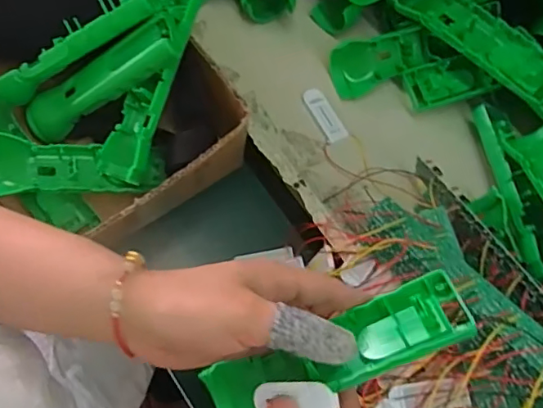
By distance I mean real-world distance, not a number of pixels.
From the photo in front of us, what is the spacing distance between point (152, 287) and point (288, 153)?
25.4 centimetres

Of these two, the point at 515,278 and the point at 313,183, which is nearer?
the point at 515,278

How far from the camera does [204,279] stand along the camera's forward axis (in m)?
0.279

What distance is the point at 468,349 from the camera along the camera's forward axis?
0.395 metres

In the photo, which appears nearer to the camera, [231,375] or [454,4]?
[231,375]

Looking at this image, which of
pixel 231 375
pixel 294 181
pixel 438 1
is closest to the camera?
pixel 231 375

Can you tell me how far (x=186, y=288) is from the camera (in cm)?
27.2

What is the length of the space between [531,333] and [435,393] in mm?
76

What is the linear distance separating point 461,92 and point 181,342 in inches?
13.92

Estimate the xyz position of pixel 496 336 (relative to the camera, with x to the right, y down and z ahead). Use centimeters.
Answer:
(15.1, 9.0, 38.0)

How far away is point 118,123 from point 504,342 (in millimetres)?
331

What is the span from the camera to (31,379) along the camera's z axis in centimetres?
28.1

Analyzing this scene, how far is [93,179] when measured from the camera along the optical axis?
445 mm

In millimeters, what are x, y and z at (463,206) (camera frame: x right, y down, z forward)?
(145, 3, 430)

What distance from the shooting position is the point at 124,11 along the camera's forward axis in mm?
412

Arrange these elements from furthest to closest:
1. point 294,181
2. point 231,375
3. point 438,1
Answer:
point 438,1
point 294,181
point 231,375

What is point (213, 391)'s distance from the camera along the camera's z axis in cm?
33.7

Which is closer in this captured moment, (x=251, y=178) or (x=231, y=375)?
(x=231, y=375)

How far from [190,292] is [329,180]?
24.2 centimetres

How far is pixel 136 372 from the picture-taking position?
0.497 metres

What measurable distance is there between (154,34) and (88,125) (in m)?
0.108

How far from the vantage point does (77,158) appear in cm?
44.6

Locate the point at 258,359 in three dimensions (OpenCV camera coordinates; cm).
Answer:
(-0.8, 9.6, 33.4)
